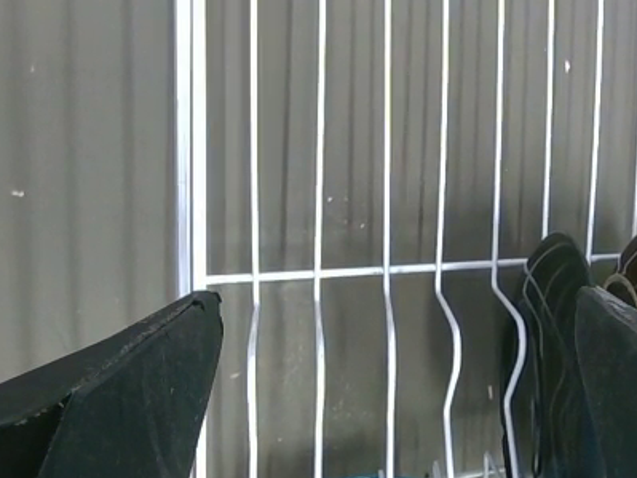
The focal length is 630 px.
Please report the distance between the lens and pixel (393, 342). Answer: 12.4 inches
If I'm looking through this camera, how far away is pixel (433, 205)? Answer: 12.4 inches
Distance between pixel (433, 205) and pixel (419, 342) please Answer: 2.8 inches
